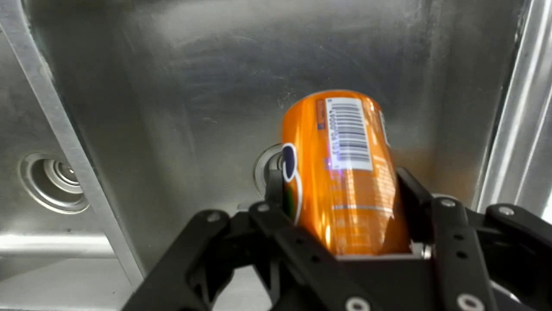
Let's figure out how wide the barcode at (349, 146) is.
18 mm.

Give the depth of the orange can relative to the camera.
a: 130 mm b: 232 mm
a

